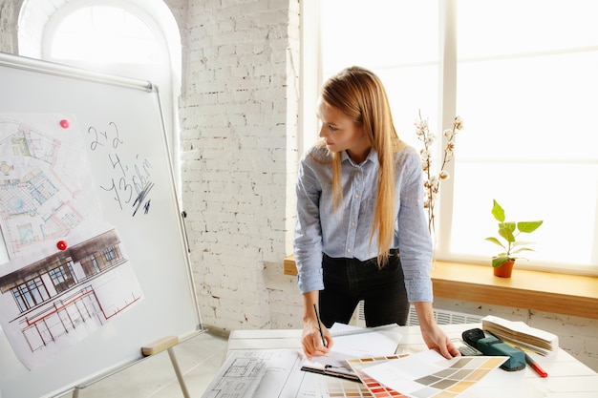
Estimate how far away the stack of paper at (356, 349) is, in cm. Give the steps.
Edge pixels: (301, 369), (399, 327)
Physical size across the view ≈ 29.0 cm
Apparent size = √((399 - 301)² + (369 - 327)²) = 107 px
Focal length ≈ 400 px
Distance from the camera = focal length × physical size / apparent size = 400 × 29.0 / 107 = 108.4 cm
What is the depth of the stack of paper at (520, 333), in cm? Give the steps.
Edge pixels: (481, 319), (558, 348)
Physical size across the view ≈ 23.6 cm
Apparent size = √((558 - 481)² + (348 - 319)²) = 82 px
Distance from the camera = focal length × physical size / apparent size = 400 × 23.6 / 82 = 115.1 cm
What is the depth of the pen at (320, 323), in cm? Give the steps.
Edge pixels: (313, 303), (325, 347)
Physical size across the view ≈ 12.3 cm
Apparent size = √((325 - 313)² + (347 - 303)²) = 46 px
Distance from the camera = focal length × physical size / apparent size = 400 × 12.3 / 46 = 107.0 cm
